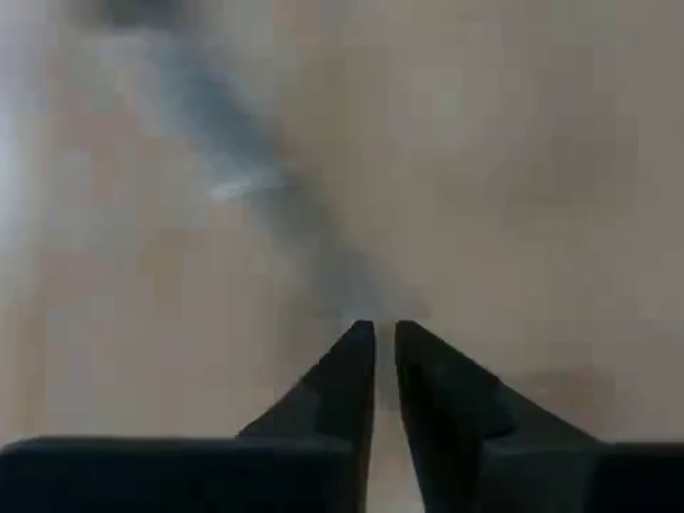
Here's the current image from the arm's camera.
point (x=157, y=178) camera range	16.6 cm
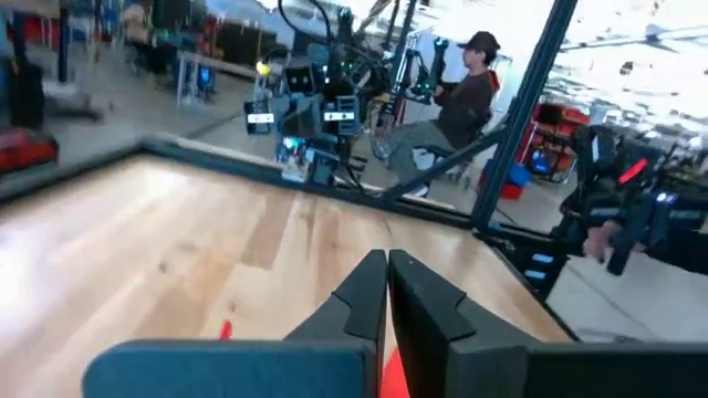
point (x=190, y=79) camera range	479.3 cm
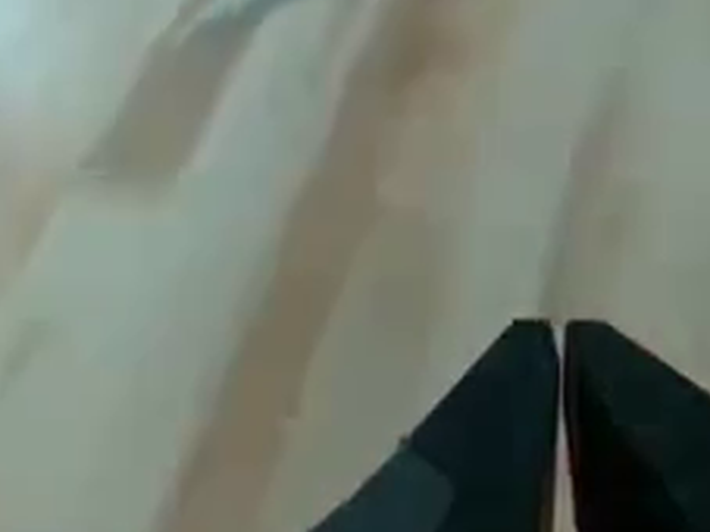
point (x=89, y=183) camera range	46.6 cm
